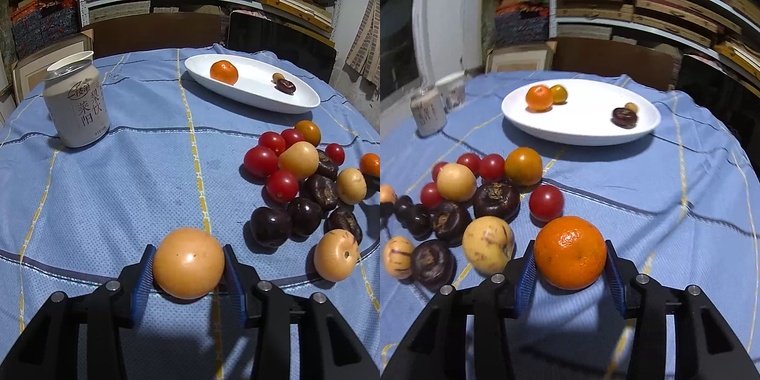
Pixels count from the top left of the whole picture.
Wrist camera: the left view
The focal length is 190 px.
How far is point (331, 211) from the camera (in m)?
0.155
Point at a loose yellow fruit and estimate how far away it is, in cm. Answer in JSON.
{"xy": [336, 255], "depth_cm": 10.1}
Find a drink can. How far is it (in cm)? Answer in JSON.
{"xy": [77, 103], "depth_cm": 14.0}
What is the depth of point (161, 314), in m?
0.105
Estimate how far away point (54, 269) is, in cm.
11.3
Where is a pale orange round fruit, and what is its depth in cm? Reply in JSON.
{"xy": [188, 263], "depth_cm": 9.6}
